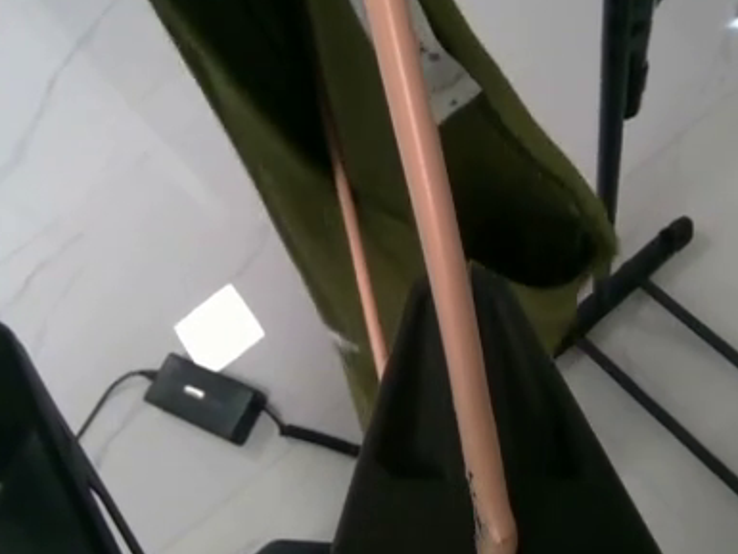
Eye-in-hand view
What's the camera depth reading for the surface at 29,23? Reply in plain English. Close to 1.89 m.
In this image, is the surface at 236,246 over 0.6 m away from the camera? Yes
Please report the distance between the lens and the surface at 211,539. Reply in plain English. 1.04 m, roughly.
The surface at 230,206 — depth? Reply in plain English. It's roughly 1.35 m from the lens.
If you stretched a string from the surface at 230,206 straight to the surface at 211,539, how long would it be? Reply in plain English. They're about 0.67 m apart.
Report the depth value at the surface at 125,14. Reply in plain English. Approximately 1.78 m.
